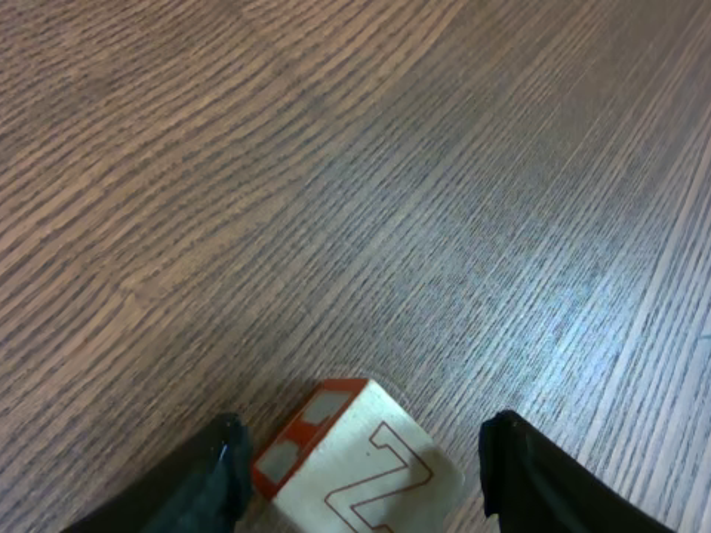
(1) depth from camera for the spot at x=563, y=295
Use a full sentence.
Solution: The estimated depth of the spot at x=563, y=295 from the camera is 0.162 metres.
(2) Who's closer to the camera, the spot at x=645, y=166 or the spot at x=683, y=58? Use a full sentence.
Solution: Out of the spot at x=645, y=166 and the spot at x=683, y=58, closest to the camera is the spot at x=645, y=166.
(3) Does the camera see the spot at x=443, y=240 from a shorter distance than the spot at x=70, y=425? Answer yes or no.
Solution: no
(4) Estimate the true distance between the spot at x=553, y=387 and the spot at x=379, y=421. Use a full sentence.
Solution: The distance from the spot at x=553, y=387 to the spot at x=379, y=421 is 0.081 metres.
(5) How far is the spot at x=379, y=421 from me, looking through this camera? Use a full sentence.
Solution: The camera's distance to the spot at x=379, y=421 comes out to 0.096 metres.
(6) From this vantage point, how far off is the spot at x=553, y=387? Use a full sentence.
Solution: Along the camera's viewing axis, the spot at x=553, y=387 is 0.152 metres out.
